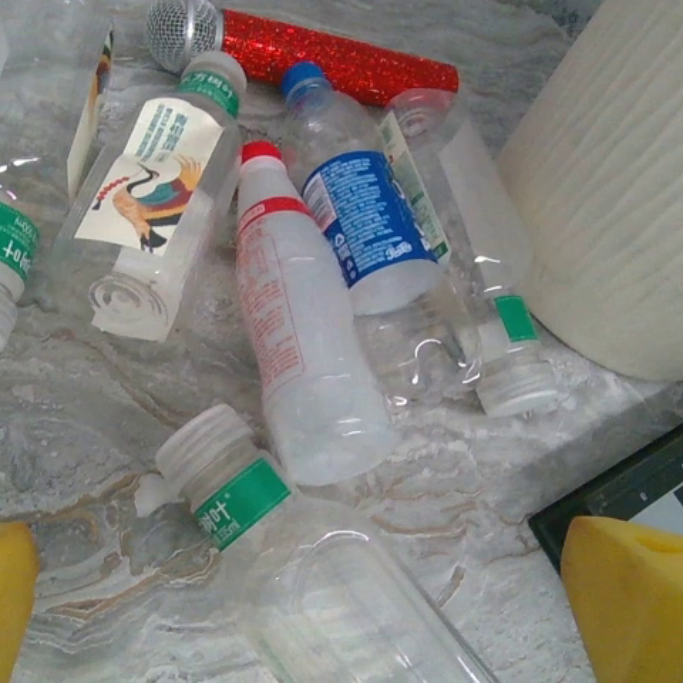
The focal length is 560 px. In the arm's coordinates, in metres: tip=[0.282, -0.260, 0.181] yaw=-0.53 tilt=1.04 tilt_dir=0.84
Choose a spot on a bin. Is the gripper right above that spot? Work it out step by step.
Bin: at (638, 185)
Spot straight below the gripper: (171, 632)
Gap right in the picture ≈ 0.187 m
Gap up in the picture ≈ 0.187 m
Picture right, in the arm's axes = (cos(yaw), sin(yaw)) = (cos(-0.53), sin(-0.53)) = (0.863, -0.506)
Picture up, in the arm's axes = (-sin(yaw), cos(yaw)) = (0.506, 0.863)
Move = gap right * picture right + gap up * picture up = 0.187 * (0.863, -0.506) + 0.187 * (0.506, 0.863) = (0.256, 0.067) m
New position = tip + move = (0.282, -0.260) + (0.256, 0.067) = (0.538, -0.193) m
Distance to move = sqrt(0.256^2 + 0.067^2) = 0.265 m
Lined up (within 0.02 m)? 0.265 >= 0.02, so no
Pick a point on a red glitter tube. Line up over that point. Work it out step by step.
Red glitter tube: at (340, 57)
Spot straight below the gripper: (171, 632)
Gap right in the picture ≈ 0.072 m
Gap up in the picture ≈ 0.358 m
Picture right, in the arm's axes = (cos(yaw), sin(yaw)) = (cos(-0.53), sin(-0.53)) = (0.863, -0.506)
Picture up, in the arm's axes = (-sin(yaw), cos(yaw)) = (0.506, 0.863)
Move = gap right * picture right + gap up * picture up = 0.072 * (0.863, -0.506) + 0.358 * (0.506, 0.863) = (0.243, 0.273) m
New position = tip + move = (0.282, -0.260) + (0.243, 0.273) = (0.525, 0.013) m
Distance to move = sqrt(0.243^2 + 0.273^2) = 0.365 m
Lined up before the move (within 0.02 m)? 0.365 >= 0.02, so no
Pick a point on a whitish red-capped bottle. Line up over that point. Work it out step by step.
Whitish red-capped bottle: at (296, 342)
Spot straight below the gripper: (171, 632)
Gap right in the picture ≈ 0.035 m
Gap up in the picture ≈ 0.110 m
Picture right, in the arm's axes = (cos(yaw), sin(yaw)) = (cos(-0.53), sin(-0.53)) = (0.863, -0.506)
Picture up, in the arm's axes = (-sin(yaw), cos(yaw)) = (0.506, 0.863)
Move = gap right * picture right + gap up * picture up = 0.035 * (0.863, -0.506) + 0.110 * (0.506, 0.863) = (0.086, 0.077) m
New position = tip + move = (0.282, -0.260) + (0.086, 0.077) = (0.368, -0.183) m
Distance to move = sqrt(0.086^2 + 0.077^2) = 0.115 m
Lined up before the move (within 0.02 m)? 0.115 >= 0.02, so no
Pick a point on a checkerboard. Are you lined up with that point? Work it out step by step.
Checkerboard: at (682, 475)
Spot straight below the gripper: (171, 632)
Gap right in the picture ≈ 0.254 m
Gap up in the picture ≈ 0.076 m
Picture right, in the arm's axes = (cos(yaw), sin(yaw)) = (cos(-0.53), sin(-0.53)) = (0.863, -0.506)
Picture up, in the arm's axes = (-sin(yaw), cos(yaw)) = (0.506, 0.863)
Move = gap right * picture right + gap up * picture up = 0.254 * (0.863, -0.506) + 0.076 * (0.506, 0.863) = (0.258, -0.063) m
New position = tip + move = (0.282, -0.260) + (0.258, -0.063) = (0.540, -0.323) m
Distance to move = sqrt(0.258^2 + (-0.063)^2) = 0.266 m
Lined up (within 0.02 m)? 0.266 >= 0.02, so no
